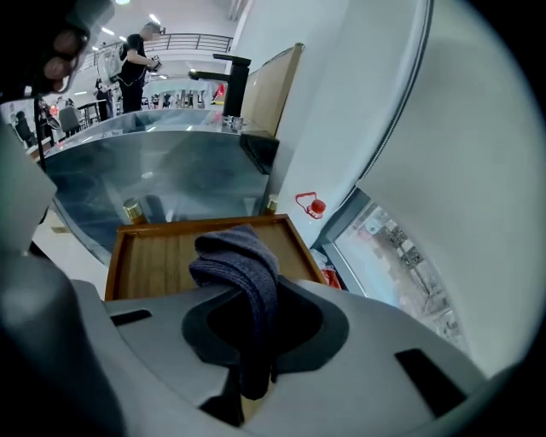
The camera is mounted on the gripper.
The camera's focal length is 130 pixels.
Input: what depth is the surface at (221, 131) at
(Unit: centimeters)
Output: 15.1
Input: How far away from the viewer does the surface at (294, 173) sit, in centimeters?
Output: 24.7
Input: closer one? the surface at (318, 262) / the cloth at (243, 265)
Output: cloth at (243, 265)
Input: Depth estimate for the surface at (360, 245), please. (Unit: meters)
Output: 0.537
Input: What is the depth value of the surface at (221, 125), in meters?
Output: 0.178
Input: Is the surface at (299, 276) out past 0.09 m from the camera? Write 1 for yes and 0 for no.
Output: 1
